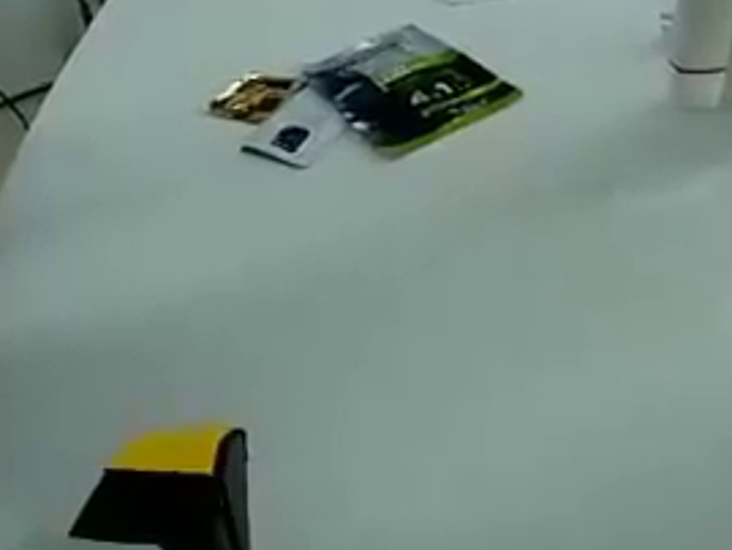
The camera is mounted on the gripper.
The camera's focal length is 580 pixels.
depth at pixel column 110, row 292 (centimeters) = 32.5
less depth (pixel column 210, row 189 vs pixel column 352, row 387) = pixel column 352, row 387
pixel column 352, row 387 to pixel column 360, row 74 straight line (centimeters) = 27.0
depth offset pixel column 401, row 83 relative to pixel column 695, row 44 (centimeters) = 10.7
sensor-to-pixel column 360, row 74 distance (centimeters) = 43.3
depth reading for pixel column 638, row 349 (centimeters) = 23.5
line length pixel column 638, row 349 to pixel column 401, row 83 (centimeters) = 27.0
